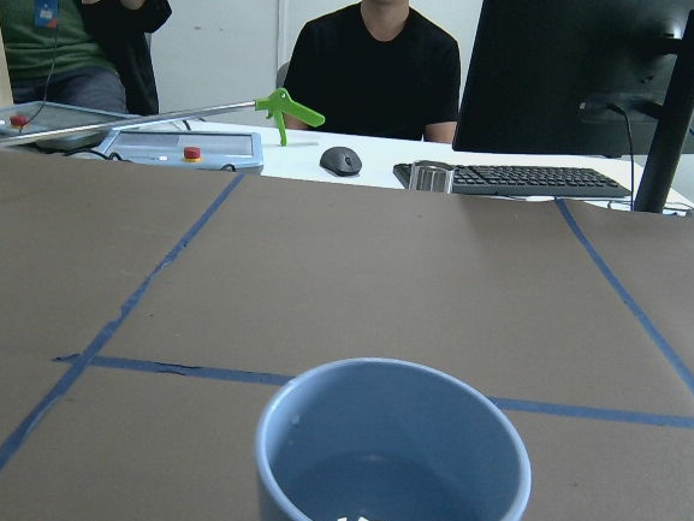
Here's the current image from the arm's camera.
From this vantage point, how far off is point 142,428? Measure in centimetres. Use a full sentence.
Point 142,428 is at a depth of 29.9 cm.
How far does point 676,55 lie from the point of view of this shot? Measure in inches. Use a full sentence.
From the viewpoint of this photo, point 676,55 is 30.0 in away.
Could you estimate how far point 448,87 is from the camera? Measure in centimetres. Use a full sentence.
The z-distance from the camera to point 448,87 is 150.8 cm.
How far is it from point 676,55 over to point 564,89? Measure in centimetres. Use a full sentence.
The real-world distance between point 676,55 and point 564,89 is approximately 16.9 cm.
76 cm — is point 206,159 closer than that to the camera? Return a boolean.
false
